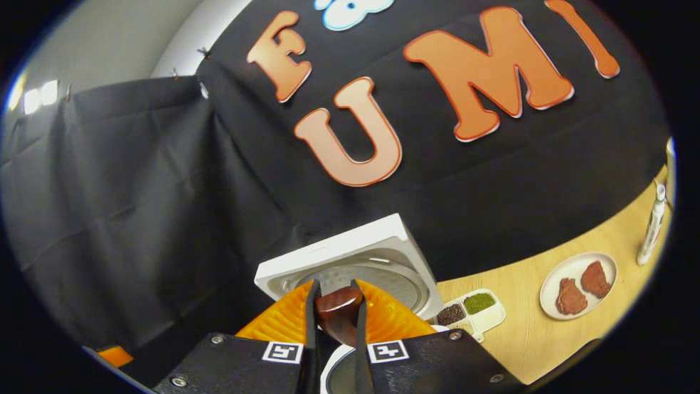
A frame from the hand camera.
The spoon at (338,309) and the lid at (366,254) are 0.148 m apart.
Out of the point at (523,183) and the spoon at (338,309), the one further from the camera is the point at (523,183).
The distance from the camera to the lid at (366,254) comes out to 0.254 m.
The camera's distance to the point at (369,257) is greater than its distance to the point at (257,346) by 0.191 m.
